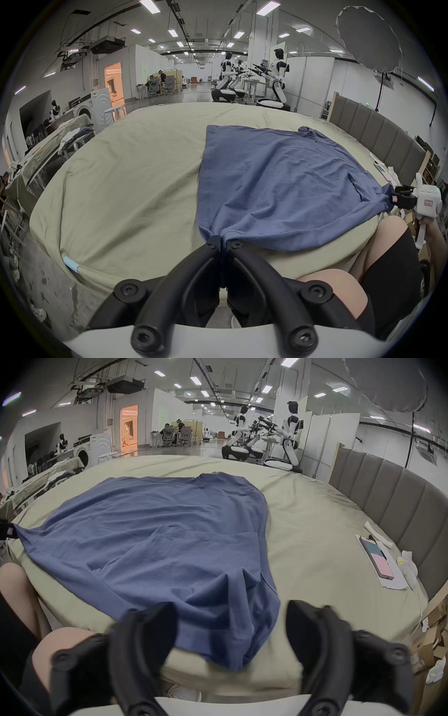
Distance of the shirt @ column 156, row 542 from the lens, in cm? Answer in a sentence.
Answer:
That's 21.7 centimeters.
In terms of distance to the camera, which is greater: the spot at pixel column 189, row 575 or the spot at pixel column 323, row 465? Answer in a sentence.
Answer:
It's the spot at pixel column 323, row 465.
How far is the spot at pixel column 152, row 547 from where the picture was taken, in cm? Answer in a sentence.
Answer:
It's about 20.8 centimeters away.
For this image, determine the depth of the spot at pixel column 276, row 452. [cm] Answer in a sentence.
Answer:
It's 476.2 centimeters away.
The spot at pixel column 326, row 569 — depth, in cm? Answer in a sentence.
Answer:
The spot at pixel column 326, row 569 sits about 22.4 centimeters away.
